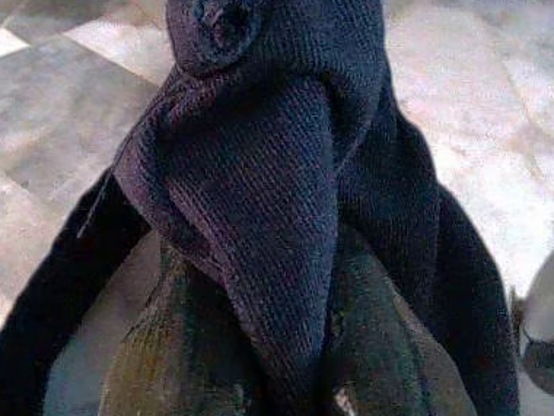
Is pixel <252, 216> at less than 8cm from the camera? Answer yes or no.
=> Yes.
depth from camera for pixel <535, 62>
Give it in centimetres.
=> 106.1cm.
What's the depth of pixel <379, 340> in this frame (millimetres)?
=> 62mm.
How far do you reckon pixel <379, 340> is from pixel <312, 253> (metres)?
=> 0.011m.
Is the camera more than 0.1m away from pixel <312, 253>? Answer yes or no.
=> No.
